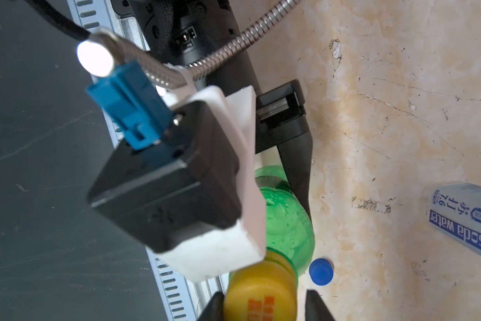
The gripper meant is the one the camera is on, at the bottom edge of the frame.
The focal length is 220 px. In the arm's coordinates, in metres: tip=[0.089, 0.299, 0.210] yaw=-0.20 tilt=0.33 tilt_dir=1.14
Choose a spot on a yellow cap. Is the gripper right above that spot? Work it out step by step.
Yellow cap: at (259, 312)
Going straight down, the gripper lands at: (267, 307)
Error right in the image ~ -0.004 m
Error up in the image ~ 0.004 m
Image right, in the arm's axes = (cos(yaw), sin(yaw)) = (cos(-0.20), sin(-0.20)) = (0.980, -0.199)
Image up, in the arm's axes = (-sin(yaw), cos(yaw)) = (0.199, 0.980)
Move = error right * image right + error up * image up = -0.004 * (0.980, -0.199) + 0.004 * (0.199, 0.980) = (-0.003, 0.005) m
Goal = tip + move = (0.089, 0.299) + (-0.003, 0.005) = (0.086, 0.304) m
Length of the move = sqrt((-0.003)**2 + 0.005**2) = 0.006 m
Lined up (within 0.02 m)? 0.006 < 0.02, so yes
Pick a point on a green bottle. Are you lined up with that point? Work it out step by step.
Green bottle: at (286, 227)
Going straight down, the gripper lands at: (267, 307)
Error right in the image ~ 0.013 m
Error up in the image ~ 0.023 m
Image right, in the arm's axes = (cos(yaw), sin(yaw)) = (cos(-0.20), sin(-0.20)) = (0.980, -0.199)
Image up, in the arm's axes = (-sin(yaw), cos(yaw)) = (0.199, 0.980)
Move = error right * image right + error up * image up = 0.013 * (0.980, -0.199) + 0.023 * (0.199, 0.980) = (0.017, 0.020) m
Goal = tip + move = (0.089, 0.299) + (0.017, 0.020) = (0.106, 0.319) m
Length of the move = sqrt(0.017**2 + 0.020**2) = 0.026 m
Lined up (within 0.02 m)? 0.026 >= 0.02, so no
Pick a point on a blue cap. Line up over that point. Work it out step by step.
Blue cap: at (321, 271)
Going straight down, the gripper lands at: (267, 307)
Error right in the image ~ 0.090 m
Error up in the image ~ -0.094 m, ignoring height (the point only appears above the landing spot because of the viewpoint)
Image right, in the arm's axes = (cos(yaw), sin(yaw)) = (cos(-0.20), sin(-0.20)) = (0.980, -0.199)
Image up, in the arm's axes = (-sin(yaw), cos(yaw)) = (0.199, 0.980)
Move = error right * image right + error up * image up = 0.090 * (0.980, -0.199) + (-0.094) * (0.199, 0.980) = (0.069, -0.110) m
Goal = tip + move = (0.089, 0.299) + (0.069, -0.110) = (0.158, 0.189) m
Length of the move = sqrt(0.069**2 + (-0.110)**2) = 0.130 m
Lined up before moving (within 0.02 m)? 0.130 >= 0.02, so no
